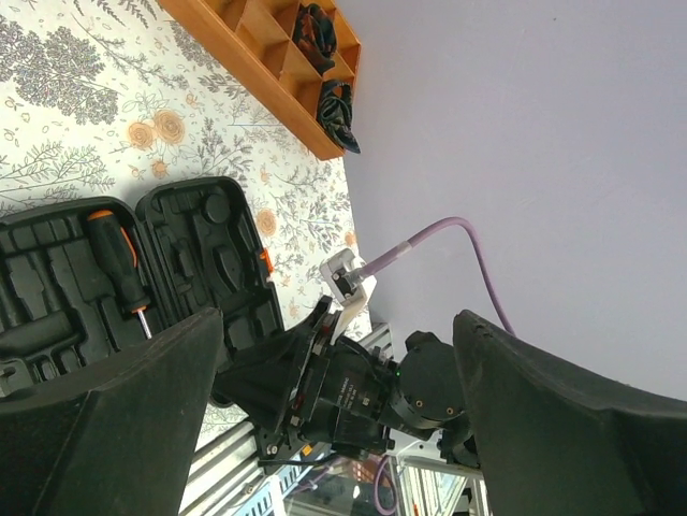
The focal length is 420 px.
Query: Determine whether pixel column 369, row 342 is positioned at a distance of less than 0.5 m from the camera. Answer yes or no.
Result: no
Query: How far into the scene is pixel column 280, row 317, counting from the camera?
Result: Around 0.568 m.
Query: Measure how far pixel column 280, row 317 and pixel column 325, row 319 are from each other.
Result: It comes to 0.216 m.
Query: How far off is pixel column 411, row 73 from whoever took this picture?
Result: The camera is 0.750 m from pixel column 411, row 73.
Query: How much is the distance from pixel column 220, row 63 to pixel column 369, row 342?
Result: It's about 0.541 m.
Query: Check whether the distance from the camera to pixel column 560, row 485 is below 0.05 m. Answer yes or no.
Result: no
